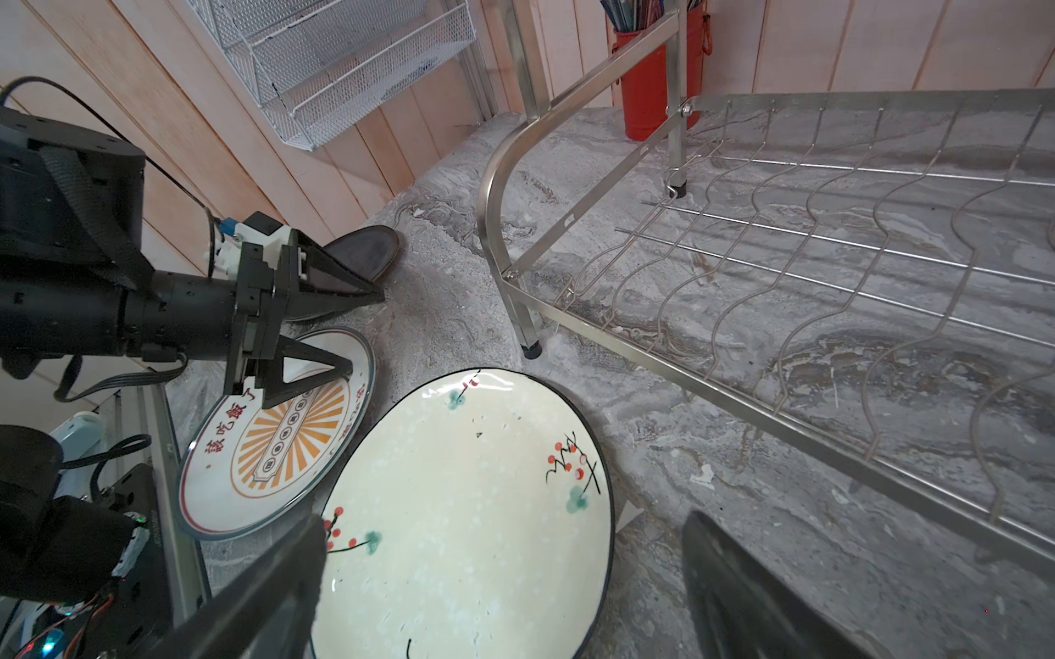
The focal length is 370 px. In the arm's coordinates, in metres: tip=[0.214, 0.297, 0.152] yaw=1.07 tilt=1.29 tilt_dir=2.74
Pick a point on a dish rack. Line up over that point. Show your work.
Dish rack: at (837, 291)
Where the gripper would land: (584, 623)
Error right in the picture ≈ 0.204 m
Error up in the picture ≈ 0.165 m
Picture right, in the arm's axes = (cos(yaw), sin(yaw)) = (cos(1.07), sin(1.07)) = (0.480, 0.877)
Picture up, in the arm's axes = (-sin(yaw), cos(yaw)) = (-0.877, 0.480)
Move = error right × picture right + error up × picture up = 0.204 × (0.480, 0.877) + 0.165 × (-0.877, 0.480) = (-0.047, 0.258) m
New position = tip + move = (0.214, 0.297) + (-0.047, 0.258) = (0.167, 0.555) m
Length of the move = √((-0.047)² + 0.258²) = 0.262 m
Lined up to begin with (within 0.02 m)? 0.262 ≥ 0.02, so no
